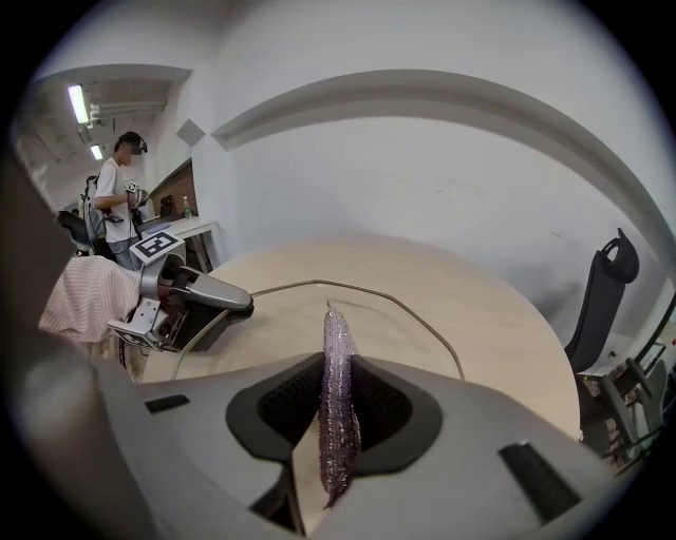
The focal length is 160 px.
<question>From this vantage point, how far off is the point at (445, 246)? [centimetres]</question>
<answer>Close to 70.7cm.</answer>
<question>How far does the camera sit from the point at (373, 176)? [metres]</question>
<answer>Looks like 0.721m.</answer>
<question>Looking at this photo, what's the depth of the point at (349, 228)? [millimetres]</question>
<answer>892mm.</answer>
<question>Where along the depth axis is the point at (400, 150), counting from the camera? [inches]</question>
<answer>I'd say 24.2in.</answer>
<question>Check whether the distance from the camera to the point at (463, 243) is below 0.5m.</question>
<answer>no</answer>
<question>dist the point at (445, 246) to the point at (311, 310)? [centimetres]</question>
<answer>About 73.0cm apart.</answer>
